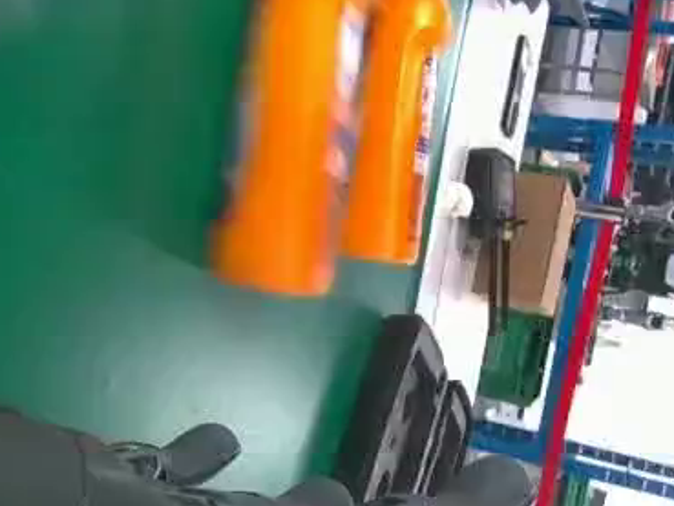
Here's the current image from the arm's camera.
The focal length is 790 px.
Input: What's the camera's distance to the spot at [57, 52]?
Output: 362 millimetres
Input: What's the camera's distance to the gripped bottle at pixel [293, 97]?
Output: 495 millimetres
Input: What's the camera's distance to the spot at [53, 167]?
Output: 372 millimetres
